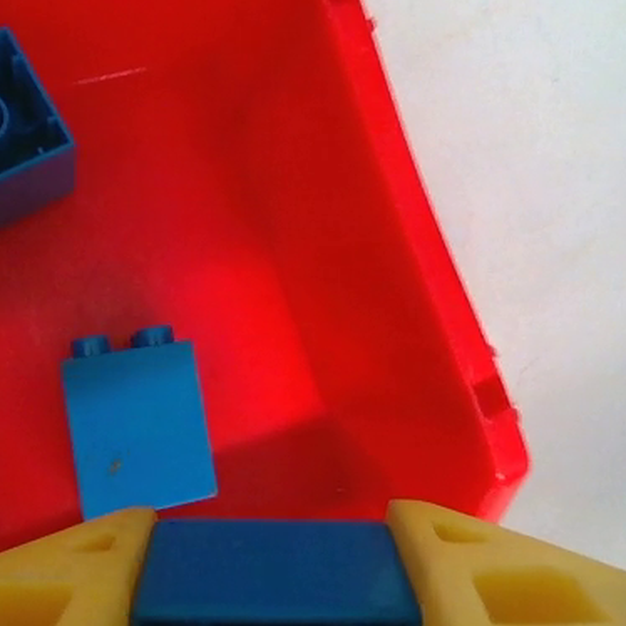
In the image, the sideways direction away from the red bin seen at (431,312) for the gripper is left.
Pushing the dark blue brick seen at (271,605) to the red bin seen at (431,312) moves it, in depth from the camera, farther
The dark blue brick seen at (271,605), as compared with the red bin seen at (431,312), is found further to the left in the image.
